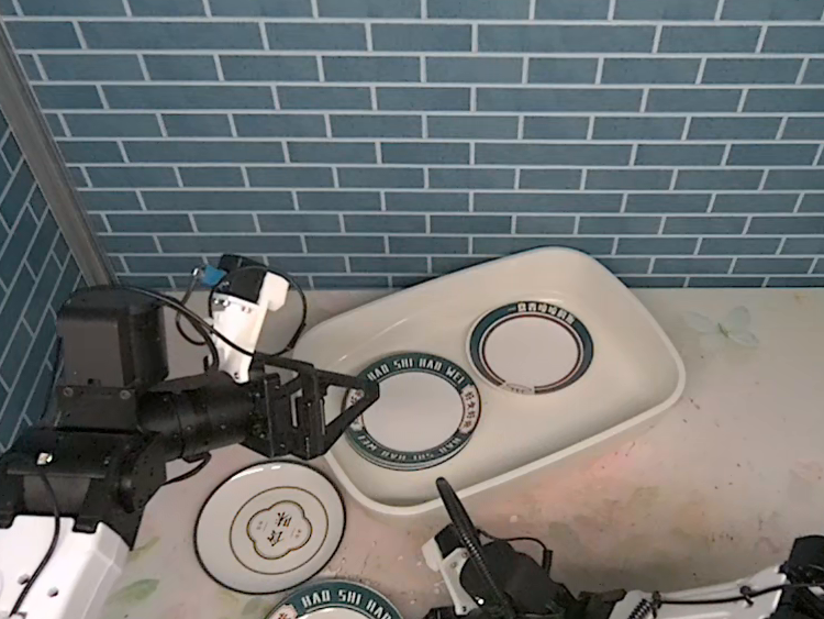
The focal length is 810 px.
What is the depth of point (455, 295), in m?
1.128
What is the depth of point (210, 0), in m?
0.924
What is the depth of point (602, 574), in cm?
95.9
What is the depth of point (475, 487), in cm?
91.8
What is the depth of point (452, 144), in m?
1.070
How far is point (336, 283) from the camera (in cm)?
124.3
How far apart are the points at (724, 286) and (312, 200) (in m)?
0.645
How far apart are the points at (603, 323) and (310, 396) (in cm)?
66.8
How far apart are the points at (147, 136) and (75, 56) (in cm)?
12.6
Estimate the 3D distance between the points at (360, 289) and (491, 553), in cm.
61.7
